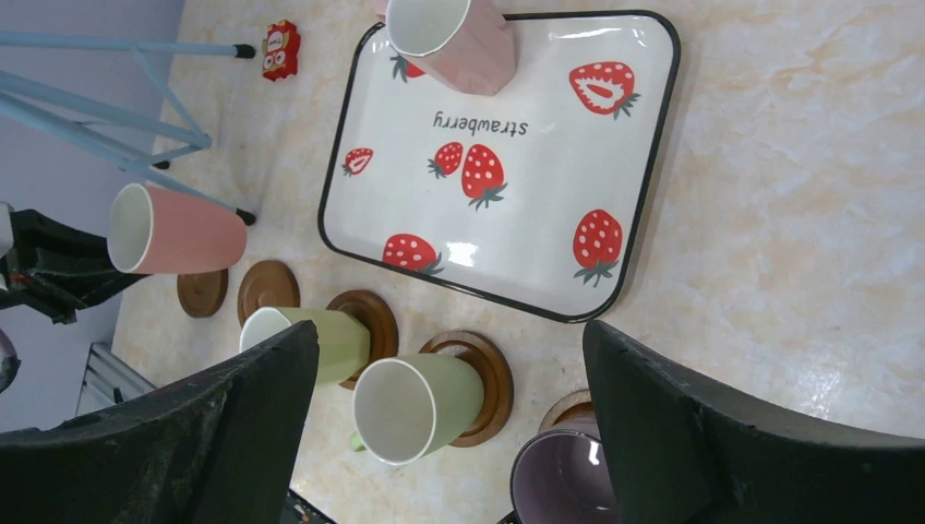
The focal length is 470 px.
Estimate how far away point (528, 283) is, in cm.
43.2
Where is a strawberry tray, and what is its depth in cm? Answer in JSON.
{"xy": [483, 197], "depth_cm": 46.2}
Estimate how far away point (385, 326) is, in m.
0.503
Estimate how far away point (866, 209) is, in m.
0.318
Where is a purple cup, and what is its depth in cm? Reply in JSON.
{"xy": [560, 479], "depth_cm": 38.1}
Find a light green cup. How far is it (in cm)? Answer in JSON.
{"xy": [406, 395], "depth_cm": 40.6}
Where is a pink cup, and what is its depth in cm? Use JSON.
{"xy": [178, 235], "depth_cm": 43.1}
